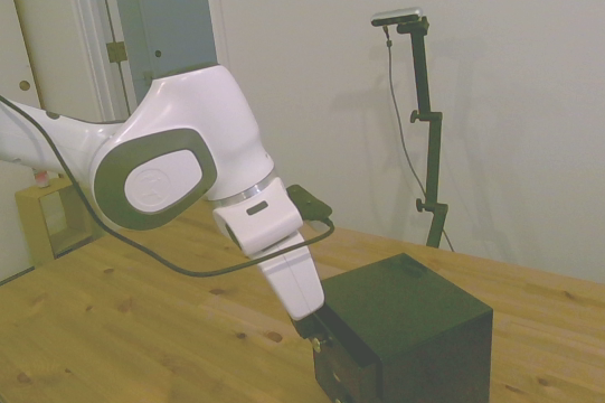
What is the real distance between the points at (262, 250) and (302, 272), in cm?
4.2
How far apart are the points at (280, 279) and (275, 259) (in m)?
0.02
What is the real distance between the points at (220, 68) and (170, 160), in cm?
10.6
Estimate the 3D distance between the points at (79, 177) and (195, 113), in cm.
16.7
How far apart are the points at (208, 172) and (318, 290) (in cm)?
15.0
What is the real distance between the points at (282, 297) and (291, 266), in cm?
2.9
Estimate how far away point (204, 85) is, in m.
0.41
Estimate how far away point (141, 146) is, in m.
0.38
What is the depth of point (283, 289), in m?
0.40
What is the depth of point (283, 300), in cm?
40.2
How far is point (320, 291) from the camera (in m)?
0.41
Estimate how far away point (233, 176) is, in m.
0.43
